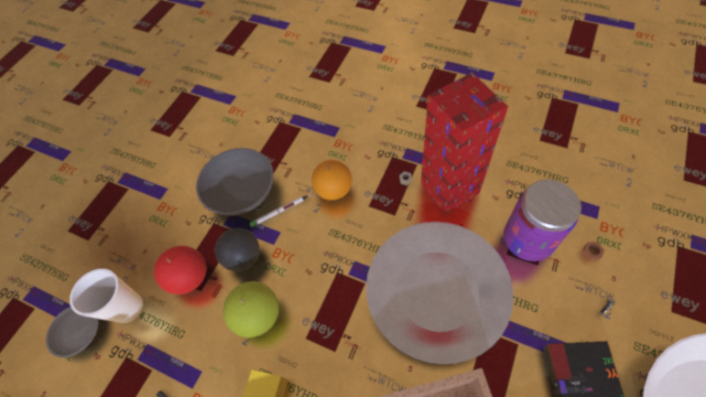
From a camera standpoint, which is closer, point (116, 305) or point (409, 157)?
point (116, 305)

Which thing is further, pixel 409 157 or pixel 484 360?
pixel 409 157

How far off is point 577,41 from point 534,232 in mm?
517

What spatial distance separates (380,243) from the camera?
2.254 feet

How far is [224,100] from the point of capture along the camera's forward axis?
2.859 feet

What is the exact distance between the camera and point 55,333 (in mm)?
657

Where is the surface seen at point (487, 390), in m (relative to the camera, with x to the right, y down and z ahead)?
(0.159, 0.226, 0.503)

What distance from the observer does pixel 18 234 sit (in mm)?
760

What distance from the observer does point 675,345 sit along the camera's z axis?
0.533 metres

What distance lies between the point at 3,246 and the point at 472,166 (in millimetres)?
793

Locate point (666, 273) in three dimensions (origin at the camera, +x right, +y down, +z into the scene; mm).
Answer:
(463, 112, 620)

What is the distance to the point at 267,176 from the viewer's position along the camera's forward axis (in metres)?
0.752

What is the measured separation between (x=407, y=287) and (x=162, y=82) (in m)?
0.671

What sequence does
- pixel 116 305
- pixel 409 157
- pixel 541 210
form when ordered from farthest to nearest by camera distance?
pixel 409 157 > pixel 116 305 > pixel 541 210

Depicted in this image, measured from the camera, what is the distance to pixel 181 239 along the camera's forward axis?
2.380 ft

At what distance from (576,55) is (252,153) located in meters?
0.666

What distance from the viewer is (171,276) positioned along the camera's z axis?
62.6 cm
